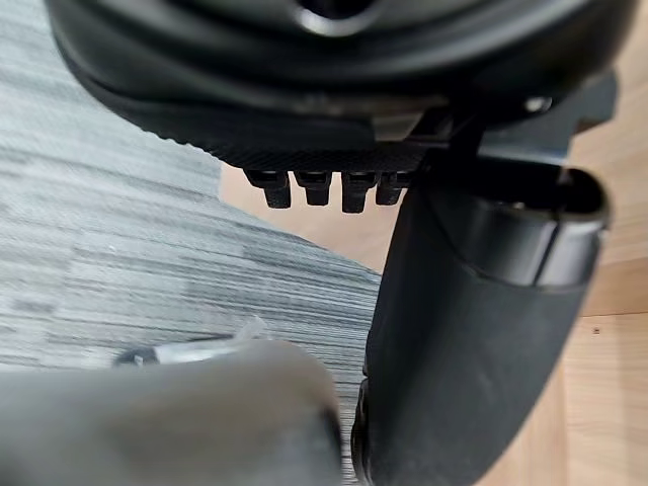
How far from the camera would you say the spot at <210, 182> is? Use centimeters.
Approx. 52.5 centimeters.

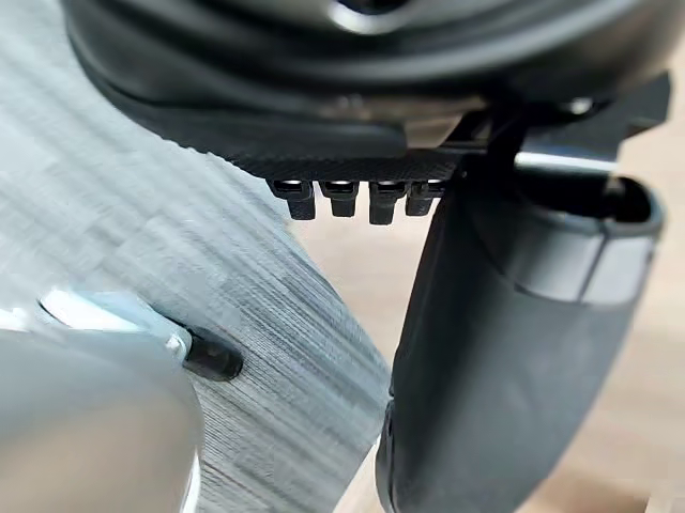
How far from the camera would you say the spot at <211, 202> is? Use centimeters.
Approx. 57.5 centimeters.

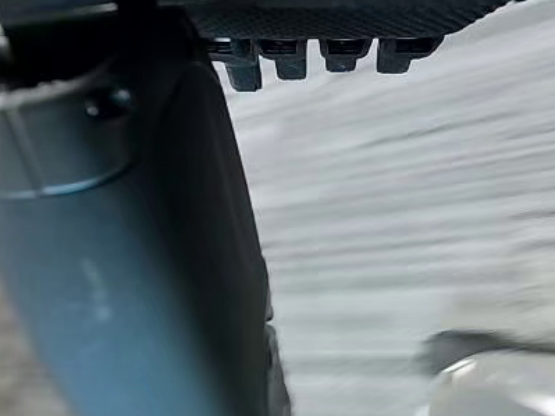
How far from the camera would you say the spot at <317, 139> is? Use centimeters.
Approx. 63.6 centimeters.

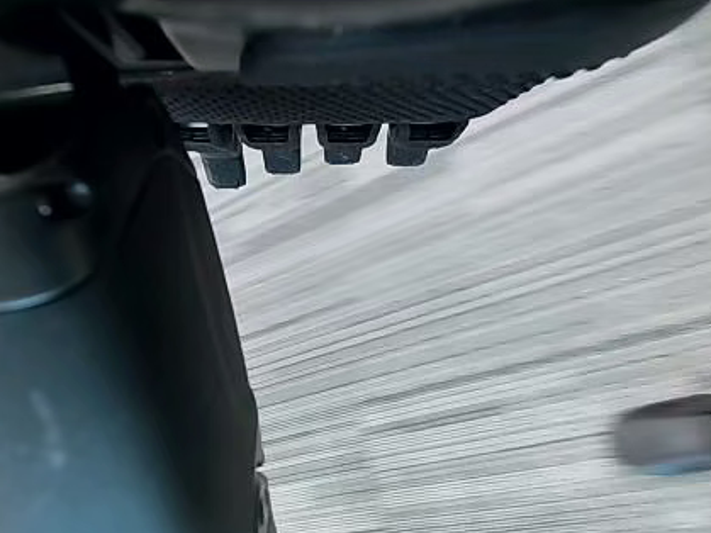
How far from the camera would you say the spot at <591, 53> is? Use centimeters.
Approx. 6.3 centimeters.

